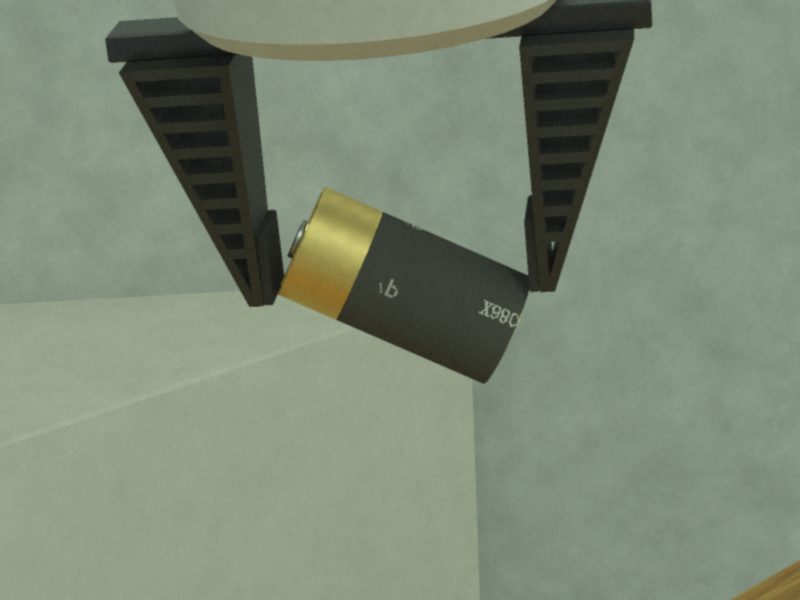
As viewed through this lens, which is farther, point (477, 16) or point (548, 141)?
point (548, 141)

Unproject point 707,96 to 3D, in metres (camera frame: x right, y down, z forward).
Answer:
(0.369, -0.244, 2.772)

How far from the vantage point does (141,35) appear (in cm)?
48.6

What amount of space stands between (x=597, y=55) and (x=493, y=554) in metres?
2.44

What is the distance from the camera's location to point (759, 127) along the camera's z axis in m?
2.79

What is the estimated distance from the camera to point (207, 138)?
19.44 inches

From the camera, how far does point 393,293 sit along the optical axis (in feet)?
1.62

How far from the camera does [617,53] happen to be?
47.4 cm

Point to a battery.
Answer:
(404, 285)

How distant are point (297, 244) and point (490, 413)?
92.61 inches

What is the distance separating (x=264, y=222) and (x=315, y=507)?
2.10m

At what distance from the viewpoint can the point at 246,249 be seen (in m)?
0.50

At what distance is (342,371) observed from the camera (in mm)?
2594

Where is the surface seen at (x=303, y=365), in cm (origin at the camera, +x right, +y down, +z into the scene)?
(-10.6, 7.2, 254.2)

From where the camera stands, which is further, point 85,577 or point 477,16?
point 85,577

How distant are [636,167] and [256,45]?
235.6 centimetres

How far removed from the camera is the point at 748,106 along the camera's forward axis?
2778 millimetres

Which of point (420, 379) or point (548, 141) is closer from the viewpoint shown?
point (548, 141)
